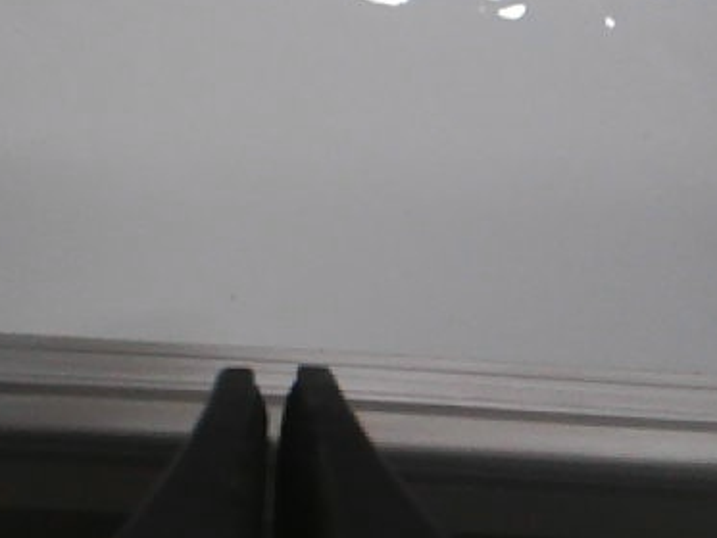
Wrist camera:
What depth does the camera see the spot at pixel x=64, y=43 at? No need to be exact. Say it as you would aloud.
Twenty centimetres
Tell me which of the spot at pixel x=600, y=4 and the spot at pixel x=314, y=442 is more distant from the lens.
The spot at pixel x=600, y=4
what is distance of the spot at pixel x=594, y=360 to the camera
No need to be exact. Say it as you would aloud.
Twenty centimetres
